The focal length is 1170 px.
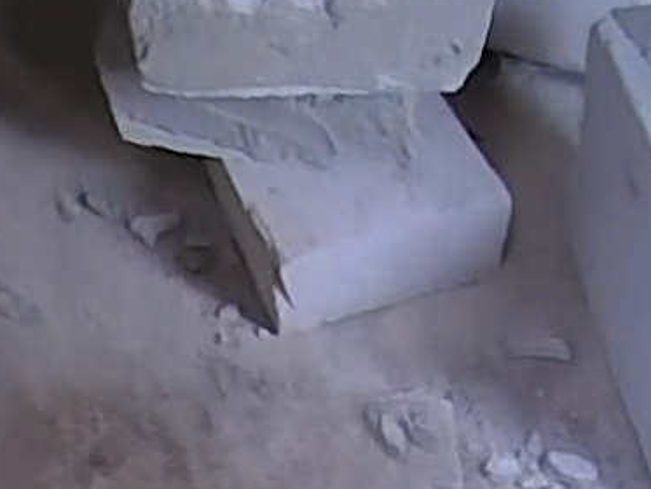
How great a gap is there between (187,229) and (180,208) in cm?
2.3

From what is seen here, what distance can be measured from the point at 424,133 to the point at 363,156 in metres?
0.05

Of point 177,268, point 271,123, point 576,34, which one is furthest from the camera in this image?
point 576,34

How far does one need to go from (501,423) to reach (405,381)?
0.275ft

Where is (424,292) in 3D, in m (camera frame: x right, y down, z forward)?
(0.082, 0.040, 0.961)

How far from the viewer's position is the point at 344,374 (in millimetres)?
925

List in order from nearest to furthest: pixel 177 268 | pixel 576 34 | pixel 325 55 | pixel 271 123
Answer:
pixel 325 55
pixel 271 123
pixel 177 268
pixel 576 34

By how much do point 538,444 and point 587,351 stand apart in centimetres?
9.5

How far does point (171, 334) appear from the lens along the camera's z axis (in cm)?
95.4

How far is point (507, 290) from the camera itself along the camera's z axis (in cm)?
97.1

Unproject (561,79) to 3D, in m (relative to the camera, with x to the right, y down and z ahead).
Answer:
(0.227, -0.158, 1.124)

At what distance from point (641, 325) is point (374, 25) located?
30.1 centimetres

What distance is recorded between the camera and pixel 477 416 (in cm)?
89.7

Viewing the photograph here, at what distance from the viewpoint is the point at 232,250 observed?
1.02 metres

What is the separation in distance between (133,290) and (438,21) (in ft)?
1.18

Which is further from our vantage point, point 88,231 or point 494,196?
point 88,231

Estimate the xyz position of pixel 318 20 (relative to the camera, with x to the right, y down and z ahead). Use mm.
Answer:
(-4, -147, 781)

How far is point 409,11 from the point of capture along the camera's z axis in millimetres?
779

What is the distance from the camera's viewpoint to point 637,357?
0.88 metres

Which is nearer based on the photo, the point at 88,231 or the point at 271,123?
the point at 271,123

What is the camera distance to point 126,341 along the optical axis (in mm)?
948

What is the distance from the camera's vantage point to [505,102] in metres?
1.13

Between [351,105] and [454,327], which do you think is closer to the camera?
[351,105]
